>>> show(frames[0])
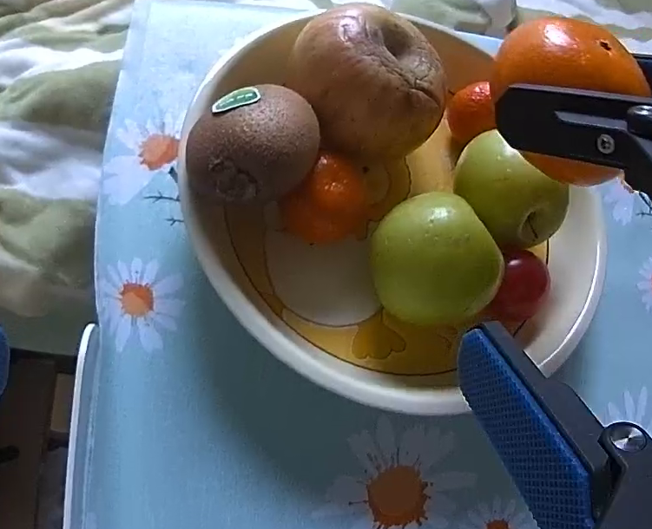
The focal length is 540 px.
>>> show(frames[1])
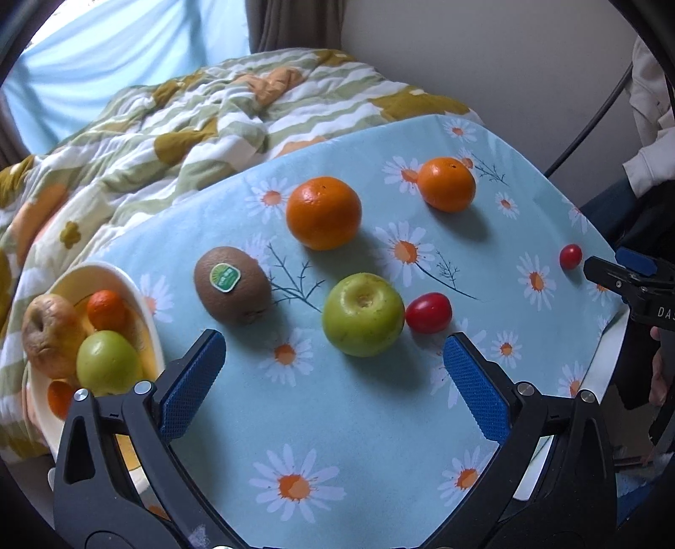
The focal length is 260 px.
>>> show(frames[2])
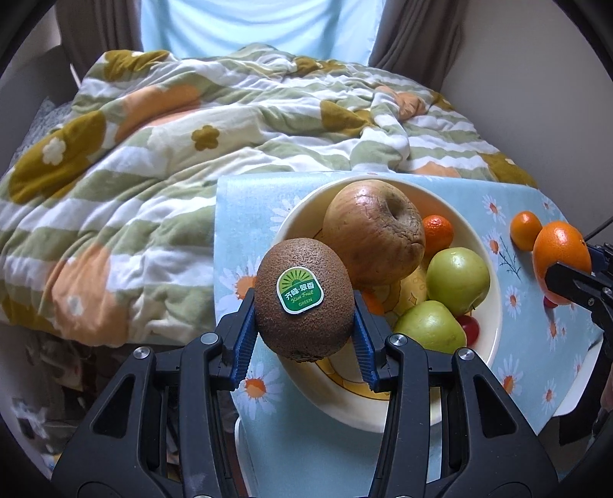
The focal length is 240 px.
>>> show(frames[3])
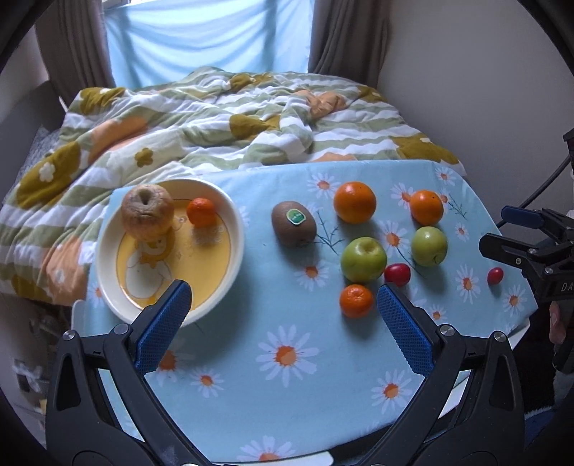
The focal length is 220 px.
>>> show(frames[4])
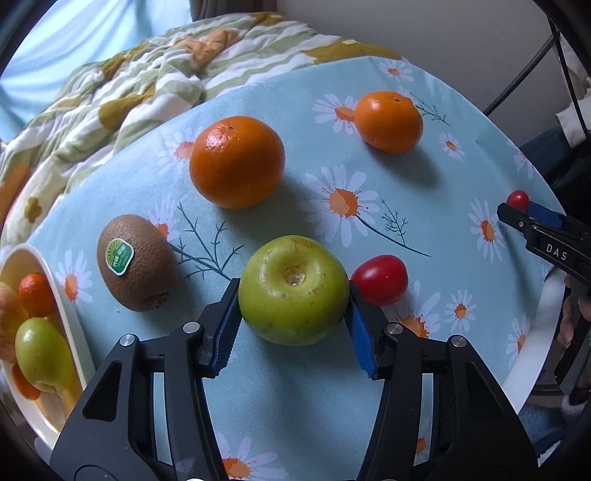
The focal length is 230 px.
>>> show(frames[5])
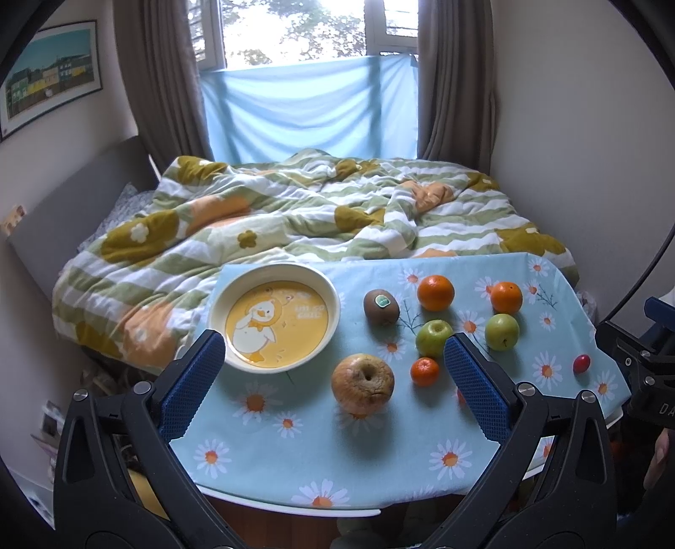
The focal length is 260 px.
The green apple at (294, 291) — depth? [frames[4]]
0.088 m

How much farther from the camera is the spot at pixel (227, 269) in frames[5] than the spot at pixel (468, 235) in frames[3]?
0.191 m

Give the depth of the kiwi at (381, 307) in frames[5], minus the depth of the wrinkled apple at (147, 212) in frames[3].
0.145 m

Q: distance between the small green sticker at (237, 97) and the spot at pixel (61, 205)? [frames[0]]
0.264 m

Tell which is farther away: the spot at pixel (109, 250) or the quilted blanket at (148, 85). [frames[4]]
the quilted blanket at (148, 85)

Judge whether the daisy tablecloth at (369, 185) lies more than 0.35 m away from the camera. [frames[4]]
no

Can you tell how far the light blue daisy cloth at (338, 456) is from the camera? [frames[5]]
0.233 m

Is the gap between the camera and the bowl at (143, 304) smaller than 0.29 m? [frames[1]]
yes

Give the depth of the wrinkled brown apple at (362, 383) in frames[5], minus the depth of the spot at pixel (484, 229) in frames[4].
0.087 m

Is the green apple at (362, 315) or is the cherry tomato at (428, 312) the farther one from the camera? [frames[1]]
the cherry tomato

